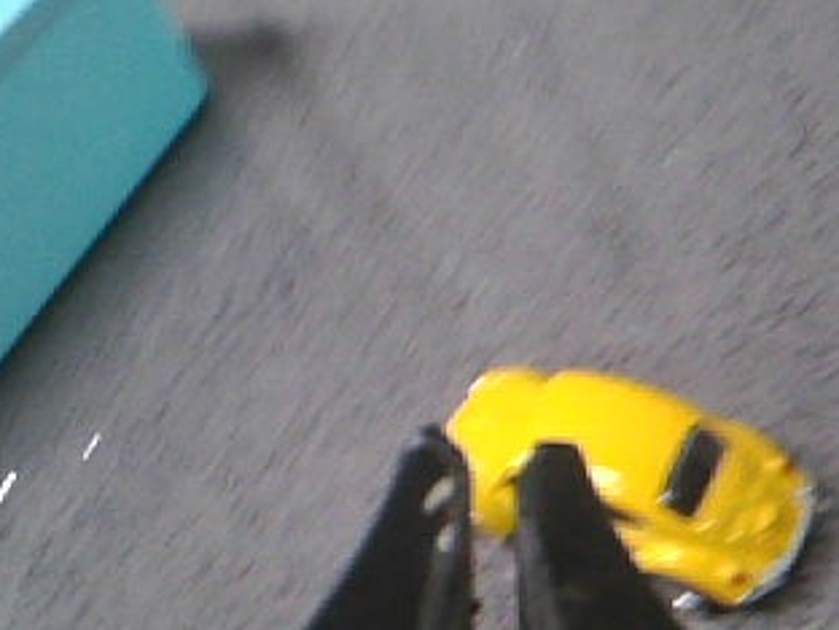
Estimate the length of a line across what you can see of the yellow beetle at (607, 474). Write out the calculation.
Physical size ≈ 10.3 cm
Opposite edges: (454, 413), (799, 550)
Size in pixels = √((799 - 454)² + (550 - 413)²) = 371 px
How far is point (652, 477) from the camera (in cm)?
32.6
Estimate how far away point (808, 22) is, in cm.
49.5
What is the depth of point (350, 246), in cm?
49.3
